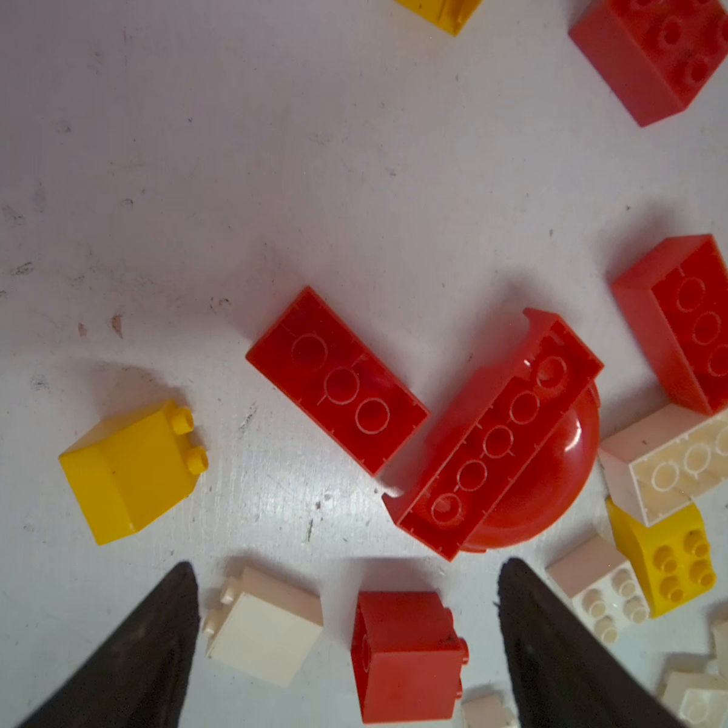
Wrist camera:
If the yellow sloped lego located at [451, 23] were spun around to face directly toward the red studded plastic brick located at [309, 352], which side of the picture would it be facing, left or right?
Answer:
left
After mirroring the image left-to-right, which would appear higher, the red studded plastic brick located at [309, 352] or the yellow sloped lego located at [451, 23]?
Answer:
the yellow sloped lego
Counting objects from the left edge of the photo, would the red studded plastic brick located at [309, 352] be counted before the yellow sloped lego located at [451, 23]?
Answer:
yes
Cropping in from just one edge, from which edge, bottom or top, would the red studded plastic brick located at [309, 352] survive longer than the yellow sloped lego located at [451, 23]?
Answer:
top
